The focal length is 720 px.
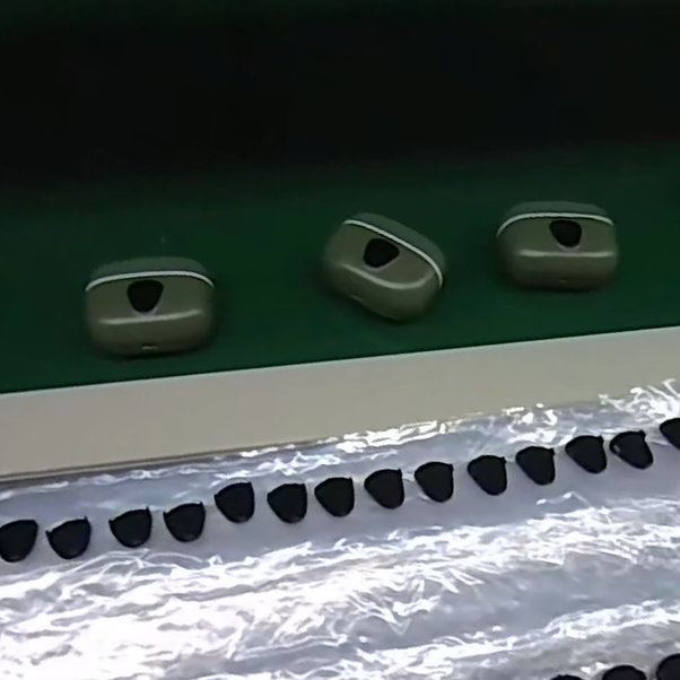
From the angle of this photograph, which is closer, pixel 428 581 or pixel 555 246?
pixel 428 581

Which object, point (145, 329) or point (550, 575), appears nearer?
point (550, 575)

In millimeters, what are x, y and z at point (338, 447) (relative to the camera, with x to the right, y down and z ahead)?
(-1, 46, 305)

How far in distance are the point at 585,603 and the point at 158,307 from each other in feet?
0.71

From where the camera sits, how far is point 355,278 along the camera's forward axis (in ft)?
1.14

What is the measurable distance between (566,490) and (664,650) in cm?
6.7

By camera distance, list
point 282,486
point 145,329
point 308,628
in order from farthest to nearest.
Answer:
point 145,329 > point 282,486 > point 308,628

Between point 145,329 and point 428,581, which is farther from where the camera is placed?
point 145,329

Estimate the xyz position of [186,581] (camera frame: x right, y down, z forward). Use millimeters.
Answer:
(-58, 92, 272)

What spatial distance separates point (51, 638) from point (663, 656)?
225mm

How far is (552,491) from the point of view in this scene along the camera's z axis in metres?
0.30

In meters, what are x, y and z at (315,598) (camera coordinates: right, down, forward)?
(-0.009, 0.098, 0.271)

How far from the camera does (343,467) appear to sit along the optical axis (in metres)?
0.30

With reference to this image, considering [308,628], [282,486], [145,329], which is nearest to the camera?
[308,628]

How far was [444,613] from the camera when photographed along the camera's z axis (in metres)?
0.27

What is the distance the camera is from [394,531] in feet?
0.93

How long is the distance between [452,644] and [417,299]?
0.510ft

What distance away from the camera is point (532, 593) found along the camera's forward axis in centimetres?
27.5

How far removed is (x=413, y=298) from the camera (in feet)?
1.14

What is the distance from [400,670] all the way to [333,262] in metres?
0.18

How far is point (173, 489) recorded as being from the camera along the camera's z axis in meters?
0.29

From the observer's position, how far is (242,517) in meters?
0.29

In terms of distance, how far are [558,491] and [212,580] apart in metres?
0.14
